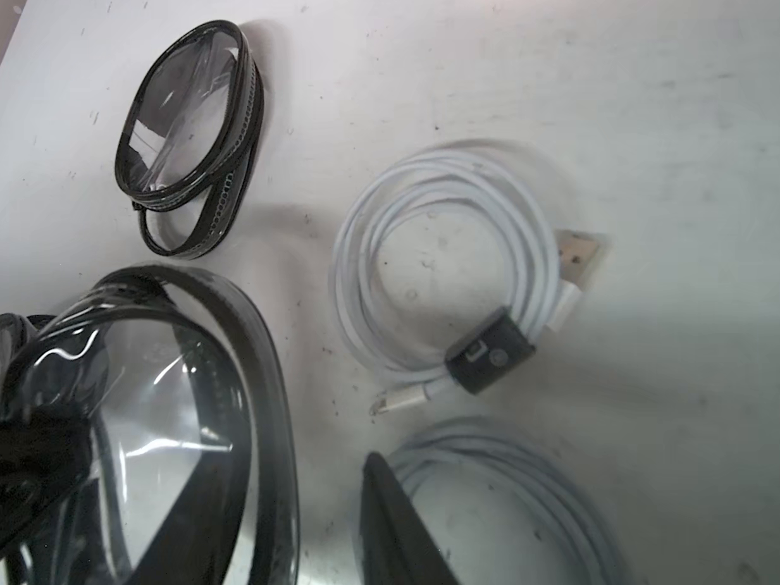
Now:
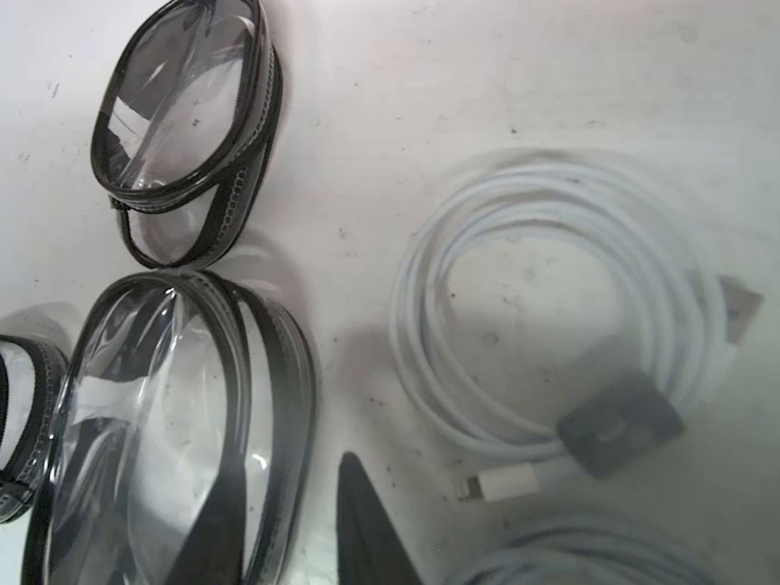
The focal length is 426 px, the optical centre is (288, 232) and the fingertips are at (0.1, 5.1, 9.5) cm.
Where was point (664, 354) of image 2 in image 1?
[518, 293]
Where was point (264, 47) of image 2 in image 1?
[246, 72]
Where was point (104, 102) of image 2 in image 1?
[126, 125]
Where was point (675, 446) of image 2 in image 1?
[530, 363]
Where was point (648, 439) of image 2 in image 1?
[504, 359]
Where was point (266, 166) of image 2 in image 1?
[251, 168]
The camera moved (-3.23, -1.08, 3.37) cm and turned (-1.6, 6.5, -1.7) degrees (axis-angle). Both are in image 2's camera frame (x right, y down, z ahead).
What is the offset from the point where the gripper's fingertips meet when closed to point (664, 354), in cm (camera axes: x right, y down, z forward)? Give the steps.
Same point in image 1: (518, 293)
Lens distortion: small
Without the rotation = (518, 293) rotated by (1.6, -6.5, 1.7) degrees = (457, 284)
Parallax in x = 457 - 664 = -207 px
Pixels from centre = 457 - 288 = 169 px
Depth = (focal length × move right - pixels from centre × move ahead) / parallax = (426 × (-3.23) - 169 × 3.37) / (-207) = (-1375.98 - 569.53) / (-207) = -1945.51 / (-207) = 9.4 cm
Right of the camera ≈ 8.3 cm
Down from the camera ≈ 2.5 cm
From the fingertips = (right, down, depth) - fingertips = (8.3, 2.5, 9.4) - (0.1, 5.1, 9.5) = (8.2, -2.6, -0.1) cm
Between the fingers? no
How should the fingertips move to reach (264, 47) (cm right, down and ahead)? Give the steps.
Same point in image 1: (246, 72)
Lens distortion: small
Without the rotation = (246, 72) rotated by (1.6, -6.5, 1.7) degrees = (201, 53)
Parallax in x = 201 - 264 = -63 px
Pixels from centre = 201 - 288 = -87 px
Depth = (focal length × move right - pixels from centre × move ahead) / parallax = (426 × (-3.23) - (-87) × 3.37) / (-63) = (-1375.98 - (-293.19)) / (-63) = -1082.79 / (-63) = 17.2 cm
Right of the camera ≈ -1.0 cm
Down from the camera ≈ -7.0 cm
From the fingertips = (right, down, depth) - fingertips = (-1.0, -7.0, 17.2) - (0.1, 5.1, 9.5) = (-1.1, -12.1, 7.7) cm
Between the fingers? no
